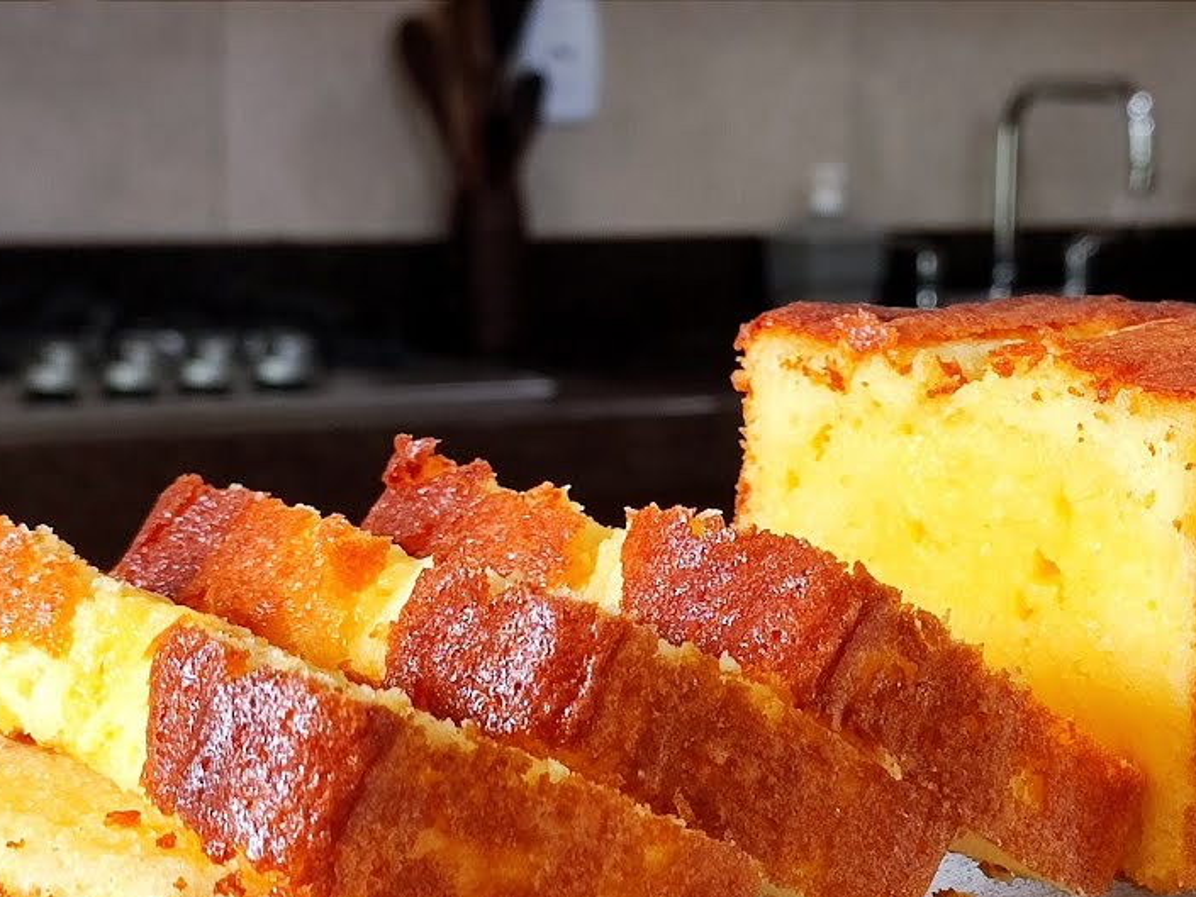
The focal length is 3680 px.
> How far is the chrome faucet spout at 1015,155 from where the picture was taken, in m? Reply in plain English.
The distance from the camera to the chrome faucet spout at 1015,155 is 3.266 m.
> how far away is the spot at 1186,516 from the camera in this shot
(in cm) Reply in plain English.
Measured from the camera, the spot at 1186,516 is 161.4 cm away.
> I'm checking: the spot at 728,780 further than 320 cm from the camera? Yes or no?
no
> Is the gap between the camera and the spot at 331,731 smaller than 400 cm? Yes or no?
yes
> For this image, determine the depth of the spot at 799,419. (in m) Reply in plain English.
The distance between the lens and the spot at 799,419 is 1.746 m.
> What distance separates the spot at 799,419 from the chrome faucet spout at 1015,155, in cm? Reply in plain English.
The segment joining the spot at 799,419 and the chrome faucet spout at 1015,155 has a length of 156.2 cm.
